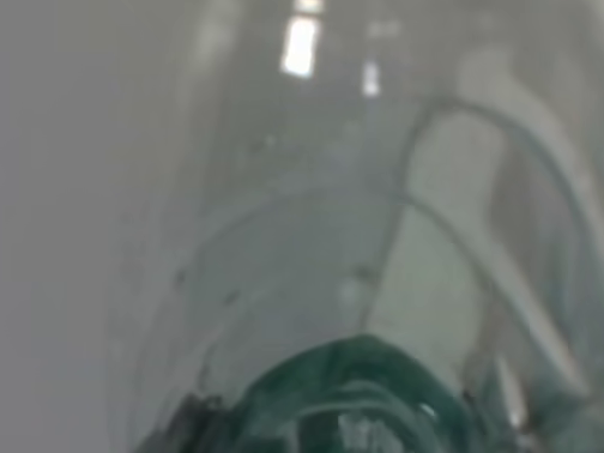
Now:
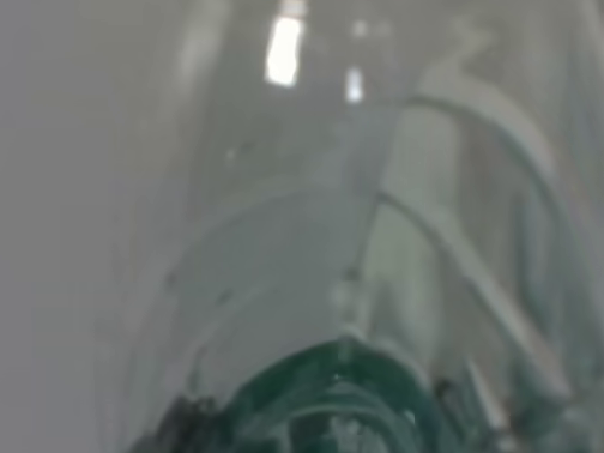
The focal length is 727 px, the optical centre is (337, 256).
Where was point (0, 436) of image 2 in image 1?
out of view
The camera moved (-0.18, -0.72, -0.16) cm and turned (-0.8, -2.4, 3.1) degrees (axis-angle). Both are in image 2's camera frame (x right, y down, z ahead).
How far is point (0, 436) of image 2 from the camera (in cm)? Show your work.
Match in image 1: out of view, so can't triangulate
Estimated depth ~ 24.3 cm
